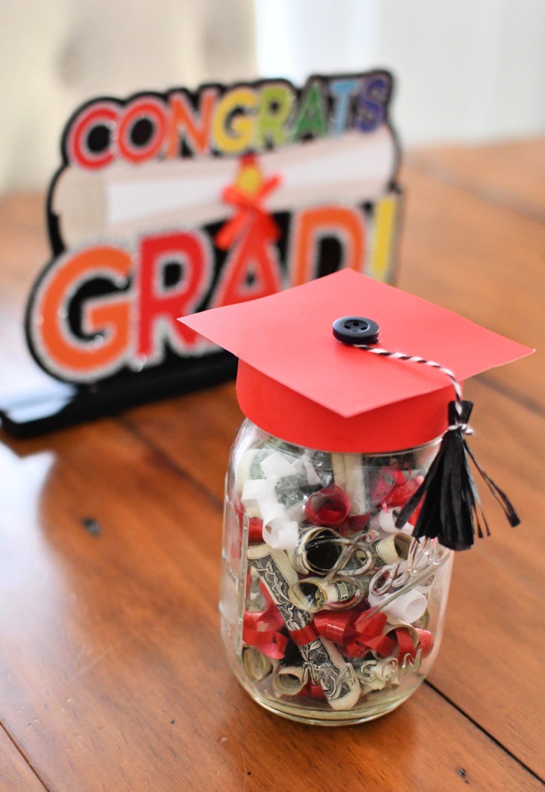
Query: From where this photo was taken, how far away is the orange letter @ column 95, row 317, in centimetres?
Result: About 68.3 centimetres.
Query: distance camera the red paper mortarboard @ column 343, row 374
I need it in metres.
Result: About 0.436 metres.
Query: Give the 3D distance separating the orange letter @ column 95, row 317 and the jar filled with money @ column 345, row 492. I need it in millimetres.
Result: About 267 millimetres.
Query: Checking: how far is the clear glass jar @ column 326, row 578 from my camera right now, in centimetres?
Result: About 45.6 centimetres.
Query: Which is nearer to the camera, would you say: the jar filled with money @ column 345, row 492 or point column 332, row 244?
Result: The jar filled with money @ column 345, row 492.
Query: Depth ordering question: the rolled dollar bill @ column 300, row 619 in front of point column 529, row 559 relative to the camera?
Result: Yep.
